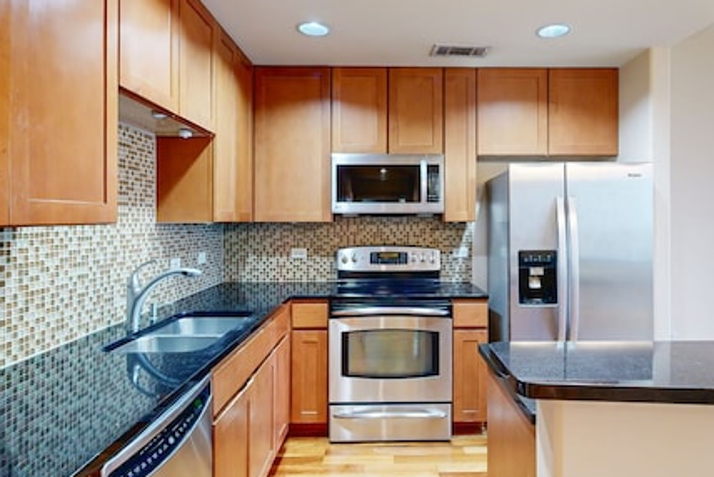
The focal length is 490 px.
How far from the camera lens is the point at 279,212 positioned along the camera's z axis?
334cm

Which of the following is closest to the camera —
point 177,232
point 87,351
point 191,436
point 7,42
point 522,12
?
point 7,42

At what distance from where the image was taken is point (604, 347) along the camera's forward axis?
1336mm

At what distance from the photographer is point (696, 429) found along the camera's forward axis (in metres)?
1.08

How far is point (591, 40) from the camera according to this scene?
8.83ft

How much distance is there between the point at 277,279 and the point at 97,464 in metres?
2.61

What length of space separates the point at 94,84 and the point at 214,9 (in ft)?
3.88

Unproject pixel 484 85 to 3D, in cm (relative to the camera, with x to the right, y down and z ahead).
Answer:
(88, -104, 323)

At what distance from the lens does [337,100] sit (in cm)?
328

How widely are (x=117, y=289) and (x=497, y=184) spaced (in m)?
2.22

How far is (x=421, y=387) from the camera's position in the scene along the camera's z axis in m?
3.04

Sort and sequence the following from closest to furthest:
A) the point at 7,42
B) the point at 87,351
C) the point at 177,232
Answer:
the point at 7,42 < the point at 87,351 < the point at 177,232

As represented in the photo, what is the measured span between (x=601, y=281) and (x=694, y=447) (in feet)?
6.08

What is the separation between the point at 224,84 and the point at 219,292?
1313 millimetres

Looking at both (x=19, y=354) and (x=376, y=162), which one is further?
(x=376, y=162)

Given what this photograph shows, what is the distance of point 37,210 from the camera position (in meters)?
1.20

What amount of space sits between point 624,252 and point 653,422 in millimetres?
1947

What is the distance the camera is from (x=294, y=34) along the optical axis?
2710 mm

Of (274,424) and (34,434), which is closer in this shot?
(34,434)

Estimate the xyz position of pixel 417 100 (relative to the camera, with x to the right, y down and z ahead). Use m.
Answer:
(0.42, -0.94, 3.26)

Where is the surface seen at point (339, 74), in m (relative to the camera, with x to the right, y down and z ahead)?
(-0.11, -1.11, 3.27)

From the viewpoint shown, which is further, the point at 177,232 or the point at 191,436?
the point at 177,232

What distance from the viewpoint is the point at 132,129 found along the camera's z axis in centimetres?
238
